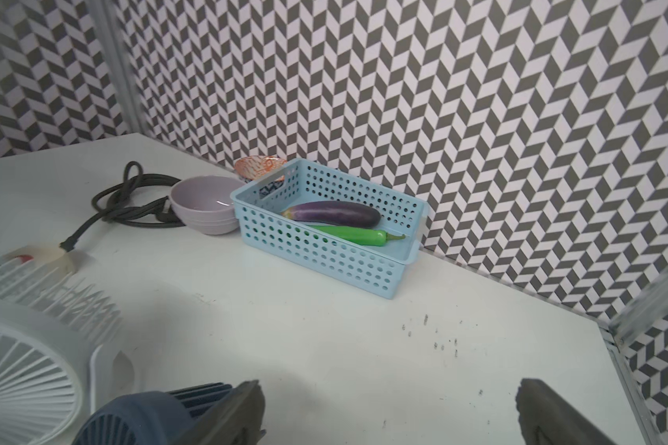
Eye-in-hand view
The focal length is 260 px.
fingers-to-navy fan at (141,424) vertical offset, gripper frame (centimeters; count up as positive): -5.4
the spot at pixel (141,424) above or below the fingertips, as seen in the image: below
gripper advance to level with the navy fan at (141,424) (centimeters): 1.8
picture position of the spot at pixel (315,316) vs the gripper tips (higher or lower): higher
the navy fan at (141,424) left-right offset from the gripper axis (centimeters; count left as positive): 12.3
